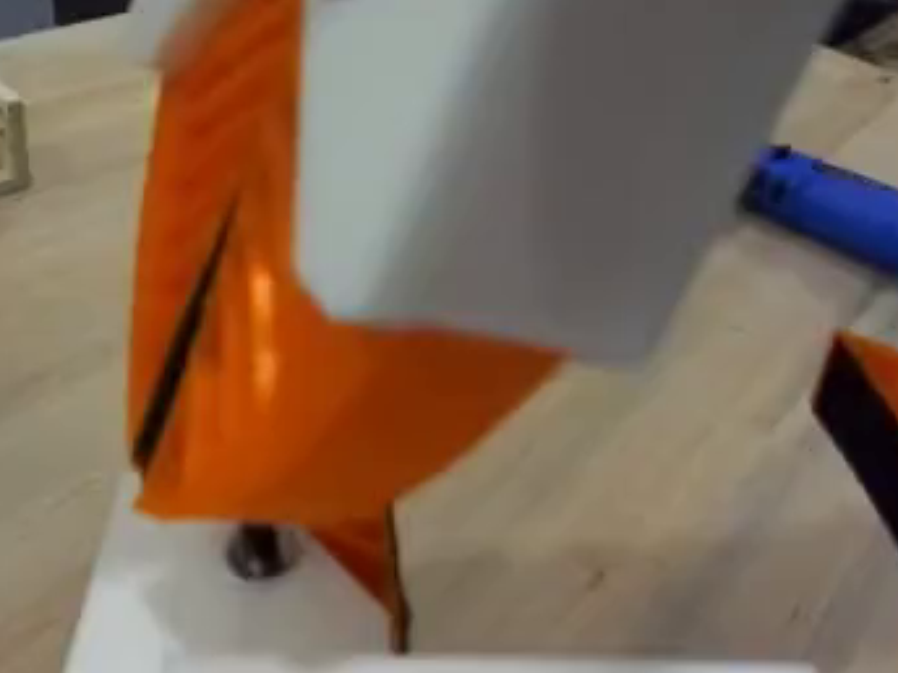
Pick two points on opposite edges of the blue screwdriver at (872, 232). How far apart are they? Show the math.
Physical span ≈ 4.6 cm
Opposite edges: (860, 260), (892, 189)
Apparent span = √((892 − 860)² + (260 − 189)²) = 78 px
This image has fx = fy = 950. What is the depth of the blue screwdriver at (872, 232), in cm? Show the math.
Distance = focal length × physical span / apparent span = 950 × 4.6 / 78 = 56.0 cm
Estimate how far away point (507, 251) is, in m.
0.086
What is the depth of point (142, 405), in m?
0.150
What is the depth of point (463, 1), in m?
0.079
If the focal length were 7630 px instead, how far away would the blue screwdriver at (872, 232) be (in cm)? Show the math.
Distance = focal length × physical span / apparent span = 7630 × 4.6 / 78 = 450.0 cm
